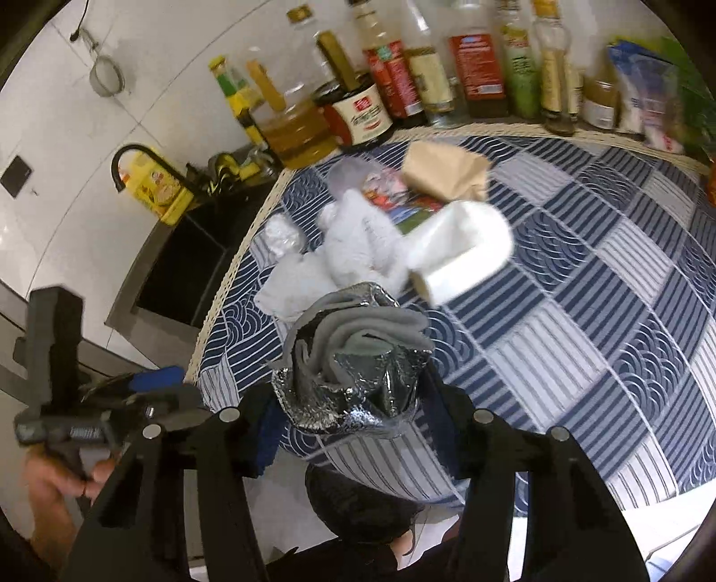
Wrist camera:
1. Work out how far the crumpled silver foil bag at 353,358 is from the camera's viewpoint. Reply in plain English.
The image puts the crumpled silver foil bag at 353,358 at a depth of 87 millimeters.
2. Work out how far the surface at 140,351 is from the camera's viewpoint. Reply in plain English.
The image puts the surface at 140,351 at a depth of 426 millimeters.
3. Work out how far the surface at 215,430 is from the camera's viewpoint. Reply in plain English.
The image puts the surface at 215,430 at a depth of 68 millimeters.
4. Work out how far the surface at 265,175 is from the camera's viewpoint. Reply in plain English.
The image puts the surface at 265,175 at a depth of 493 millimeters.
